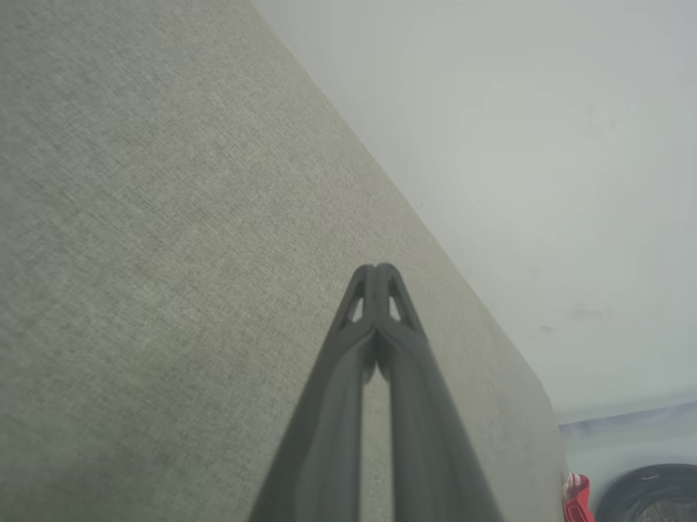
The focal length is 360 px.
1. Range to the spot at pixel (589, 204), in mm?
605 mm.
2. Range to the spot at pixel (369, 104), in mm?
582 mm.
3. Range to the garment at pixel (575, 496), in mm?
457 mm.
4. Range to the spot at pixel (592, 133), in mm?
529 mm.
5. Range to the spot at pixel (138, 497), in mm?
139 mm.
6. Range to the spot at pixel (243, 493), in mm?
165 mm.
